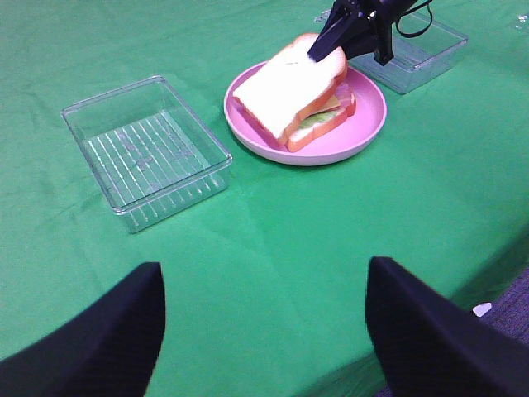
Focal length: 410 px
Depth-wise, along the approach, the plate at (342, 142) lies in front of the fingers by 40.0 cm.
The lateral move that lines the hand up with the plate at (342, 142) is 10.8 cm right.
